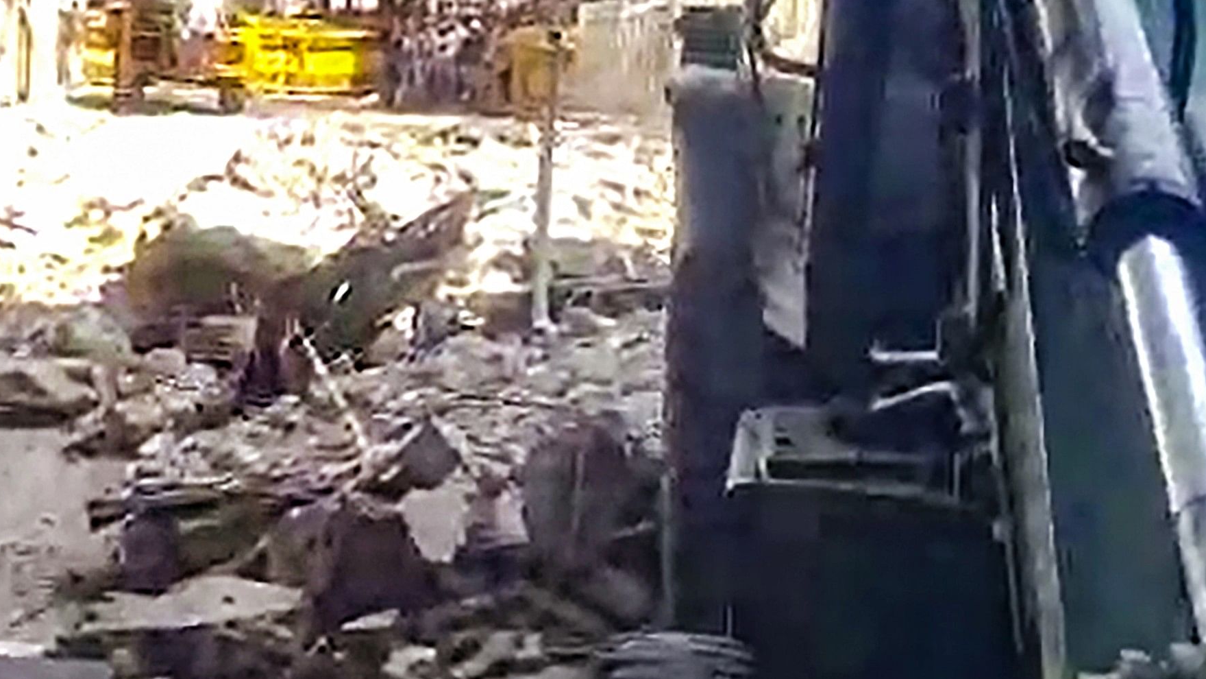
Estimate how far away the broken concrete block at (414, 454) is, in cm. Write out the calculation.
Edge pixels: (367, 490), (442, 430)
Physical size: about 29.9 cm
Size in the image = sqrt((442 - 367)^2 + (490 - 430)^2) = 96 px
Focal length: about 3140 px
Depth = focal length * physical size / size in the image = 3140 * 29.9 / 96 = 978.0 cm
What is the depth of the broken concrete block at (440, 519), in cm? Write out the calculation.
Edge pixels: (454, 474), (453, 561)
Physical size: about 25.9 cm
Size in the image = sqrt((454 - 453)^2 + (561 - 474)^2) = 87 px
Depth = focal length * physical size / size in the image = 3140 * 25.9 / 87 = 934.8 cm
